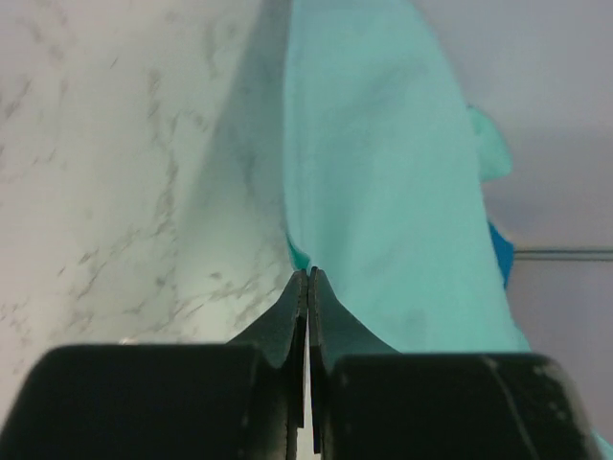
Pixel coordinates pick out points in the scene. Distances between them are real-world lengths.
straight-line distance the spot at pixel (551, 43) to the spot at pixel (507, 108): 126 mm.
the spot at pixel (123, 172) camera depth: 365 mm.
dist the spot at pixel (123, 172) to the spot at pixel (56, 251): 94 mm.
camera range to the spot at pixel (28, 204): 313 mm.
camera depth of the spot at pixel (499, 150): 659 mm.
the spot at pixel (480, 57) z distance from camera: 524 mm.
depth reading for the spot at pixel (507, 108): 591 mm.
